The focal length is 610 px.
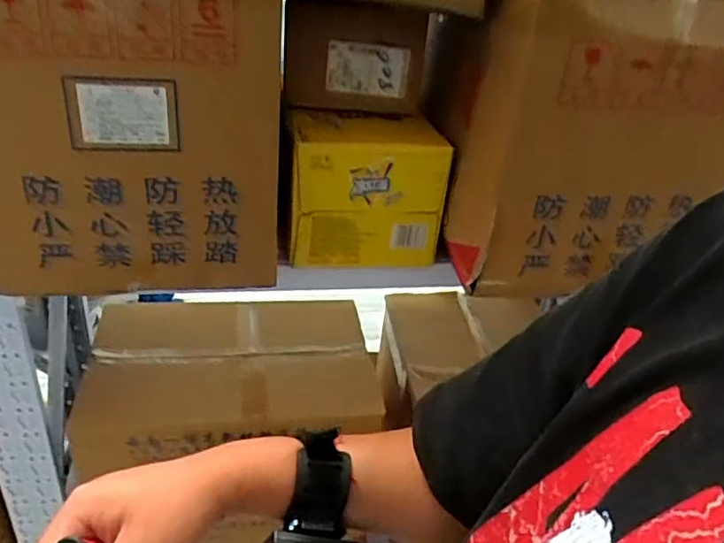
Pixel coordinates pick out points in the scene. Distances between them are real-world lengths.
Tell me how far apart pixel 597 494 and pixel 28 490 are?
47.53 inches

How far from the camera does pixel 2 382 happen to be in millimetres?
1012

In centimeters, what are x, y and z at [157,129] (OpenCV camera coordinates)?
(-25.3, -17.6, 75.5)

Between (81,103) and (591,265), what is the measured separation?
2.539 feet

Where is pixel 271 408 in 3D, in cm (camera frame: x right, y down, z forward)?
(-16.6, 25.0, 111.3)

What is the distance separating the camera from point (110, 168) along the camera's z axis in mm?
768

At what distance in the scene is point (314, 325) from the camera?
1.562 metres

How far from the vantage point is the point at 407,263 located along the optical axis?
1013mm

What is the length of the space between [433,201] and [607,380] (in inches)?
27.72

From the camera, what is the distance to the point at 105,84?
0.712 m

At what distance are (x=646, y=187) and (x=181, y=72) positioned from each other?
67.7cm

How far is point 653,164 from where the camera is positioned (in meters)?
0.887

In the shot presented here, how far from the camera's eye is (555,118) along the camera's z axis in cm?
87.0

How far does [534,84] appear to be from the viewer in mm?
799

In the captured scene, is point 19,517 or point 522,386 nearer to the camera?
point 522,386

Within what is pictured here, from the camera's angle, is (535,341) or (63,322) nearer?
(535,341)

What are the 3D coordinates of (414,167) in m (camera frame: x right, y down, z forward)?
(0.080, -0.158, 0.924)

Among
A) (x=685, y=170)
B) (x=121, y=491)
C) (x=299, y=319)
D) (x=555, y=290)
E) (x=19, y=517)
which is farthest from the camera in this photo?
(x=299, y=319)

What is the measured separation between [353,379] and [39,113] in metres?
0.723

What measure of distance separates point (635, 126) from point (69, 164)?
74.7cm

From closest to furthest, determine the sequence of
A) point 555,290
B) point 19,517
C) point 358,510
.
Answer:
point 358,510, point 555,290, point 19,517

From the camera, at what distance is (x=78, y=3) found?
26.08 inches

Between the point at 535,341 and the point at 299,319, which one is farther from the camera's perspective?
the point at 299,319
